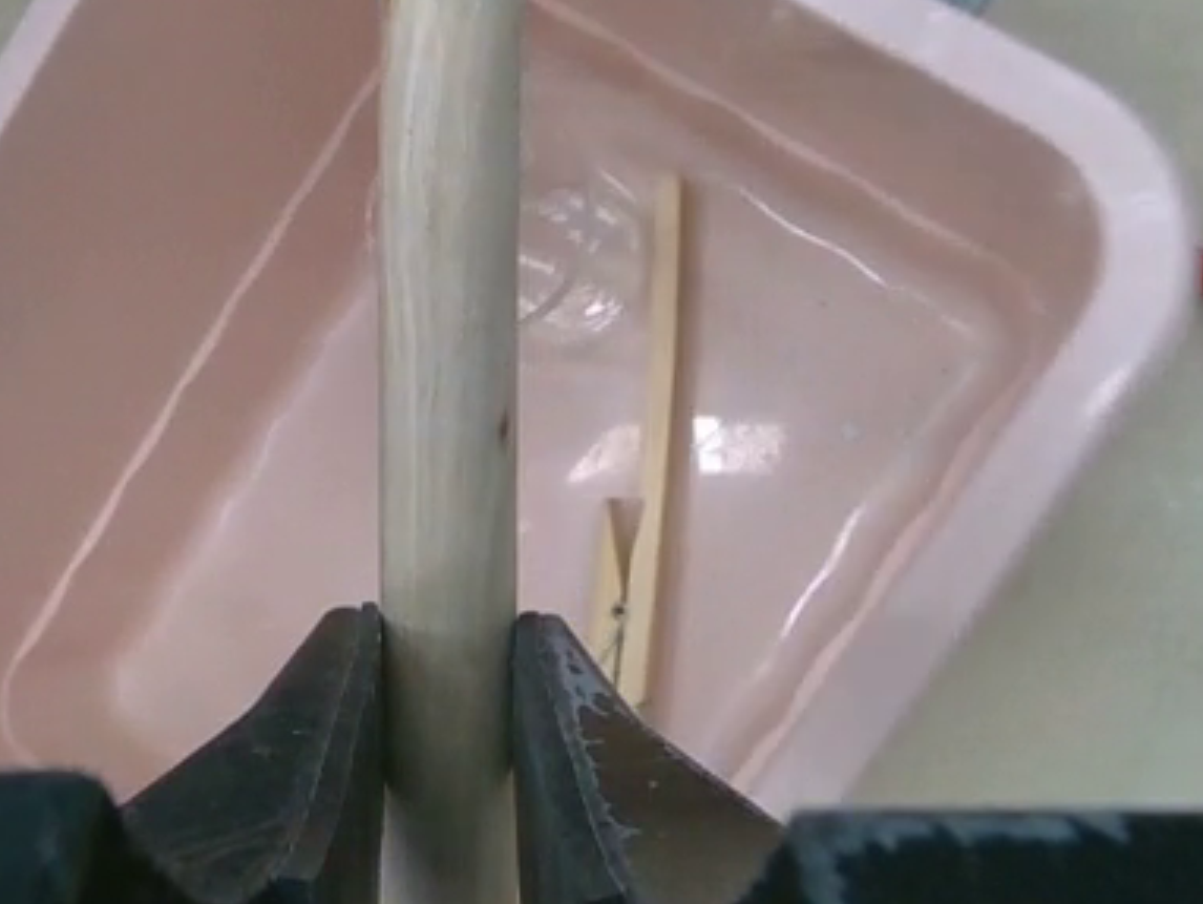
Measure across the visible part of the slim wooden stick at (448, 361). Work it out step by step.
Actual span ≈ 1.2 cm
Opposite edges: (383, 361), (515, 363)
Span in pixels = √((515 - 383)² + (363 - 361)²) = 132 px
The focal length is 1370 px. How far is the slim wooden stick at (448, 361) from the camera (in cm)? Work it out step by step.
Depth = focal length · actual span / span in pixels = 1370 · 1.2 / 132 = 12.5 cm
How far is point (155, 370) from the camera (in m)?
0.367
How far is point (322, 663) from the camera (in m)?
0.121
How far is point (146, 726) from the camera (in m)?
0.420
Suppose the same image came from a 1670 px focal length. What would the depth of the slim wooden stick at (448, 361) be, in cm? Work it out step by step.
Depth = focal length · actual span / span in pixels = 1670 · 1.2 / 132 = 15.2 cm
